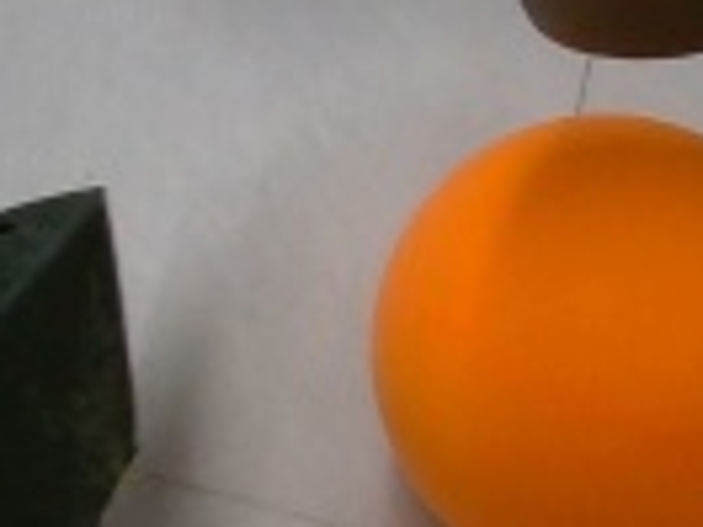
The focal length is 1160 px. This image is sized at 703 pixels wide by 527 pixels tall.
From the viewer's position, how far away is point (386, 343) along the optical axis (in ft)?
0.319

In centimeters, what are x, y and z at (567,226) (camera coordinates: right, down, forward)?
(1.7, -0.3, 8.9)

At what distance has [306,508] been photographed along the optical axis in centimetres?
11.2

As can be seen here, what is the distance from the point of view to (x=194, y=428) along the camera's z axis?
0.115 metres

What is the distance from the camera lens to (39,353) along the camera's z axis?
0.267 ft

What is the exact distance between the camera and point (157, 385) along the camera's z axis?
11.7cm

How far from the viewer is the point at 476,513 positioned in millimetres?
93

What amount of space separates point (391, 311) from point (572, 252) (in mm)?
17

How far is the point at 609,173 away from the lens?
0.297 feet

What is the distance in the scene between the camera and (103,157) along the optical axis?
0.417 feet

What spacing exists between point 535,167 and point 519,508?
0.090 ft

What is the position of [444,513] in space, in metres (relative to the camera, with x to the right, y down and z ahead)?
(0.008, 0.021, 0.096)

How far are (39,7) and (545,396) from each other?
77 mm

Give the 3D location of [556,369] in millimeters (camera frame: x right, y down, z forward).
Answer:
(16, 8, 87)

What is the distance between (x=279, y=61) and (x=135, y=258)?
29mm

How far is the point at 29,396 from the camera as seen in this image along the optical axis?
79mm

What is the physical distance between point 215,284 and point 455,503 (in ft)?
0.130
